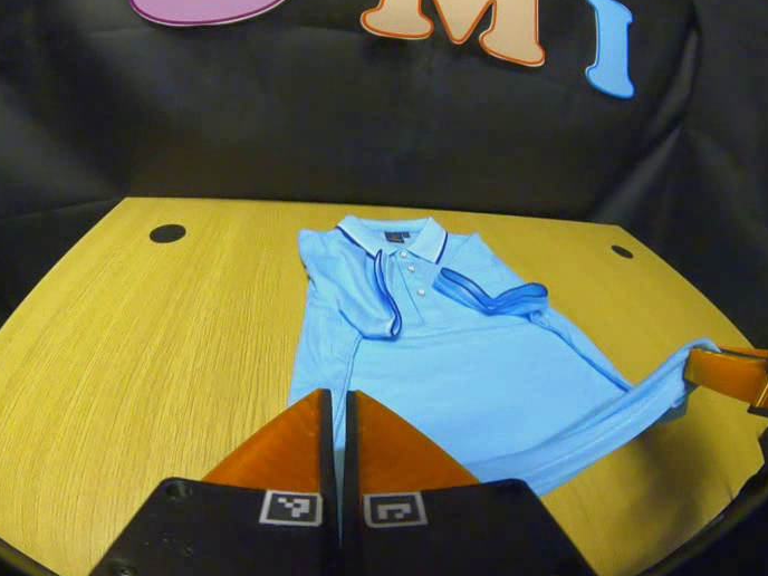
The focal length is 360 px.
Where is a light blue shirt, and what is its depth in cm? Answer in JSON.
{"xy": [431, 333], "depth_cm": 33.3}
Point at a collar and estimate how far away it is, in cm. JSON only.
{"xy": [426, 241], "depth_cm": 47.6}
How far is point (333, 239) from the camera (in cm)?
46.1
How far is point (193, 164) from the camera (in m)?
0.52
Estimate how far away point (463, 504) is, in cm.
6.1
